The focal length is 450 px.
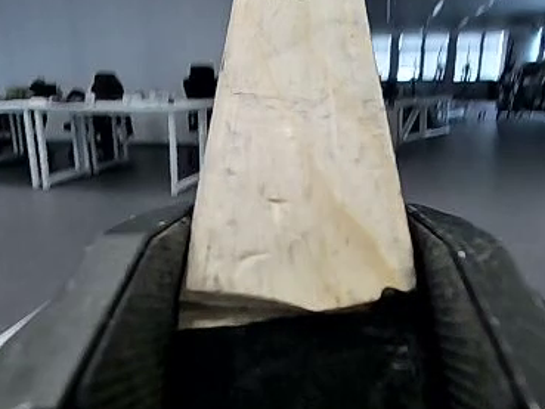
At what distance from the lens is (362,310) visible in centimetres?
7.5

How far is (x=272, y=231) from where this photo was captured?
0.078 metres

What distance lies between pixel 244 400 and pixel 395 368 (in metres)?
0.024

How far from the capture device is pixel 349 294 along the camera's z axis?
0.073 meters

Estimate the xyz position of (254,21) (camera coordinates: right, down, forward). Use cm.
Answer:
(-0.4, -4.2, 10.2)

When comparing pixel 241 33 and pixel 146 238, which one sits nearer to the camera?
pixel 146 238

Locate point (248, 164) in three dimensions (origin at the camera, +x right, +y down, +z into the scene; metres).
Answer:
(-0.004, -0.008, 0.085)

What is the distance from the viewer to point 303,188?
3.17 inches

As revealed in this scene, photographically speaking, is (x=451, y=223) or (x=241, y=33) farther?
(x=241, y=33)

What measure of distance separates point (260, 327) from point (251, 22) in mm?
67

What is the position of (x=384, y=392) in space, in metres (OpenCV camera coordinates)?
(0.018, 0.029, 0.070)

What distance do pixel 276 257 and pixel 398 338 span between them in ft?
0.078

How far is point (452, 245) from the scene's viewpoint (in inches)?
2.66

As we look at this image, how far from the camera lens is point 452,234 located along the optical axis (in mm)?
70

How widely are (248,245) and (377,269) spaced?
0.022m

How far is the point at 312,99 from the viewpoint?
0.090 meters

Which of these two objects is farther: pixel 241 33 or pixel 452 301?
pixel 241 33

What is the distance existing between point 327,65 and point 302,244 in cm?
4.1

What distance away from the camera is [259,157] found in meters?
0.085

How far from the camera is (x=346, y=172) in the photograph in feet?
0.265
